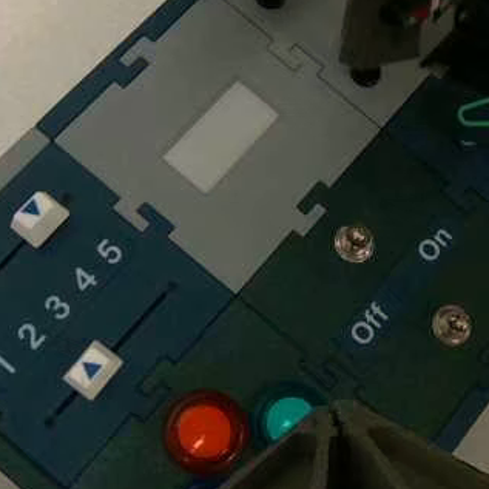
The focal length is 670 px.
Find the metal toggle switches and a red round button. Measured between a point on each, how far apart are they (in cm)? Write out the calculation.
Metal toggle switches: at (355, 244), depth ≈ 28.4 cm
Red round button: at (202, 431), depth ≈ 25.4 cm
Gap across the image ≈ 9.6 cm
Depth gap = 28.4 - 25.4 = 3.0 cm
Total distance = √(gap across the image² + depth gap²) = √(9.6² + 3.0²) = 10.1 cm
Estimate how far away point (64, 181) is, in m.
0.27
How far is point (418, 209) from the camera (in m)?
0.29
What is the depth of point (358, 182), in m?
0.29
